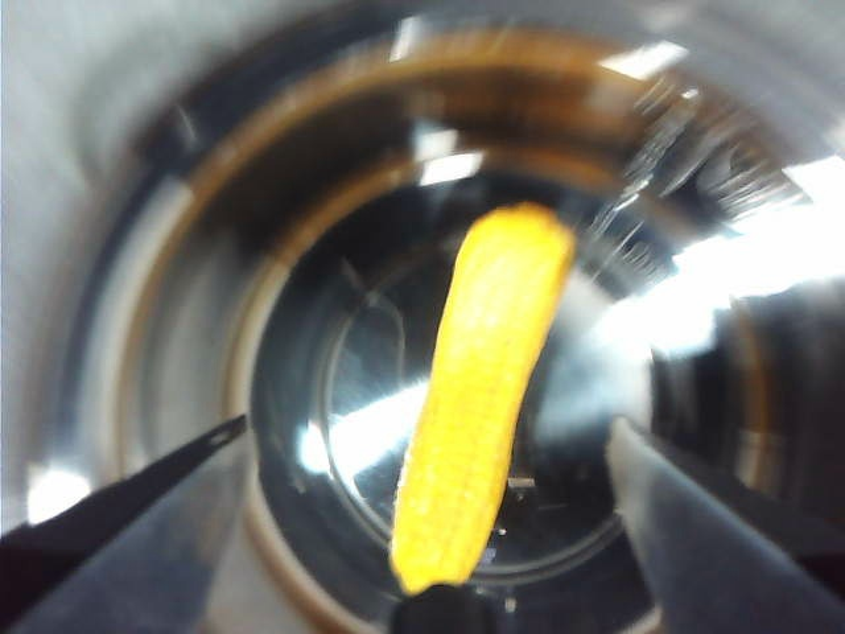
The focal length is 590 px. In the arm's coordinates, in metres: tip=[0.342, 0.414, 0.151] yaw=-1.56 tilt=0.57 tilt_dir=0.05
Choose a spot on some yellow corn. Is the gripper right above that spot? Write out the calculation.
Yellow corn: pixel (487, 398)
Going straight down, the gripper lands at: (434, 430)
Gap right in the image ≈ 0.016 m
Gap up in the image ≈ 0.010 m
Image right, in the arm's axes = (cos(yaw), sin(yaw)) = (cos(-1.56), sin(-1.56)) = (0.011, -1.000)
Image up, in the arm's axes = (-sin(yaw), cos(yaw)) = (1.000, 0.011)
Move = gap right × image right + gap up × image up = 0.016 × (0.011, -1.000) + 0.010 × (1.000, 0.011) = (0.010, -0.016) m
Goal = tip + move = (0.342, 0.414) + (0.010, -0.016) = (0.352, 0.398) m
Length of the move = √(0.010² + (-0.016)²) = 0.019 m
Lined up (within 0.02 m)? 0.019 < 0.02, so yes
